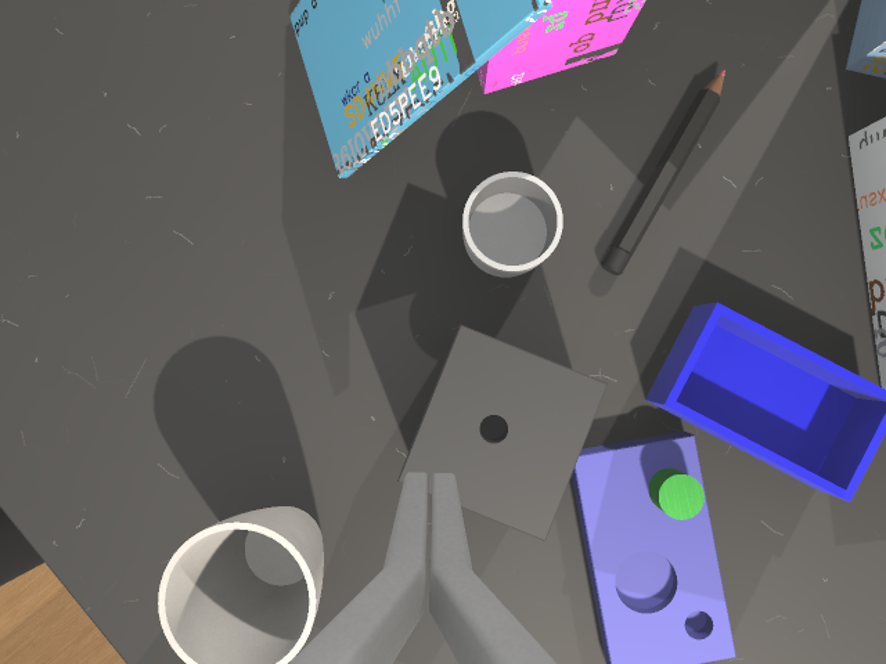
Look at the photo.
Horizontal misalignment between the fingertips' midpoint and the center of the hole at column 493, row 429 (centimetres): 2.0 cm
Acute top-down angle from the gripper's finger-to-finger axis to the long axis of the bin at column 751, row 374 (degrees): 26°
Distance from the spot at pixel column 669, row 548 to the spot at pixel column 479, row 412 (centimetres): 11.8 cm
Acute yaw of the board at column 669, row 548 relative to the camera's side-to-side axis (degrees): 80°
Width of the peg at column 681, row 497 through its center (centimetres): 1.9 cm
